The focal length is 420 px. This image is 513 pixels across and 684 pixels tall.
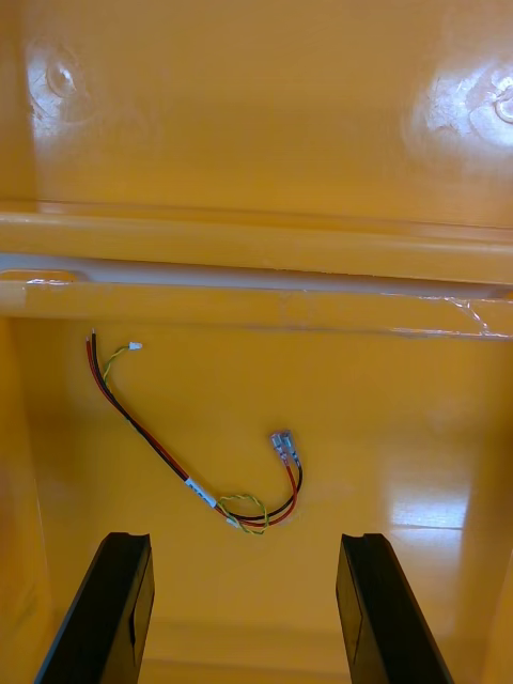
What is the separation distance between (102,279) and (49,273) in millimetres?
20

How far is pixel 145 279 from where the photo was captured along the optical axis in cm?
16.1

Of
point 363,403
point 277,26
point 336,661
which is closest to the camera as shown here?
point 277,26

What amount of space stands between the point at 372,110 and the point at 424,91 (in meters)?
0.024

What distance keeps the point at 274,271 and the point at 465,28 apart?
143 millimetres

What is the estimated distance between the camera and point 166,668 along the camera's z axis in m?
0.300

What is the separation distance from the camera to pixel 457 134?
19.5 centimetres

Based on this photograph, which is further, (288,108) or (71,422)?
(71,422)

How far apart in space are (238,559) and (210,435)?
3.65 inches

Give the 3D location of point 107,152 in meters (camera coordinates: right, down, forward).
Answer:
(-0.068, -0.092, 0.204)

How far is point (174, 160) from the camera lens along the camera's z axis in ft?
0.670

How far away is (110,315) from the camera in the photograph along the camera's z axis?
0.531ft

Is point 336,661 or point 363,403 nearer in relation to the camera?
point 363,403

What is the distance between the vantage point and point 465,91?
0.190 meters

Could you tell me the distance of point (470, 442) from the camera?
242 millimetres

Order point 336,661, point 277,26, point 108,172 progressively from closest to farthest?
point 277,26
point 108,172
point 336,661

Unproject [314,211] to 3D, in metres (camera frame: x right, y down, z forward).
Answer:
(0.033, -0.065, 0.208)

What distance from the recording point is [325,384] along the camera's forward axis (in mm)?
235

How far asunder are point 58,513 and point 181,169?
0.224 metres

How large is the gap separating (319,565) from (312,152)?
24.8 centimetres

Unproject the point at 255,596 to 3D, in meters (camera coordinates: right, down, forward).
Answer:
(0.006, 0.173, 0.283)

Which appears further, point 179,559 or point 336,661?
point 336,661

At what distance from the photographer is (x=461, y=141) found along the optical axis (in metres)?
0.196
